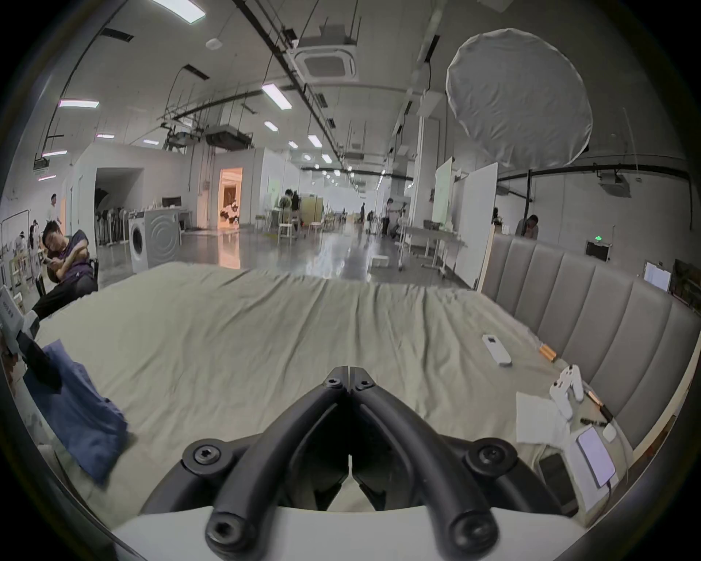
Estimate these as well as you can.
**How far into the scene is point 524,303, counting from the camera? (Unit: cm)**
Roughly 66.6cm.

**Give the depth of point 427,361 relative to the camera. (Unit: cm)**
Roughly 47.5cm.

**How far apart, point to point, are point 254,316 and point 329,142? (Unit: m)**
Roughly 7.990m.

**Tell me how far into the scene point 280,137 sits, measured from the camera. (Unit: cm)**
Roughly 631.6cm.

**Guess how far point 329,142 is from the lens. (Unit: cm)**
Roughly 658.4cm.

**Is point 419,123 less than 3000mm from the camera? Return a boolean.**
False

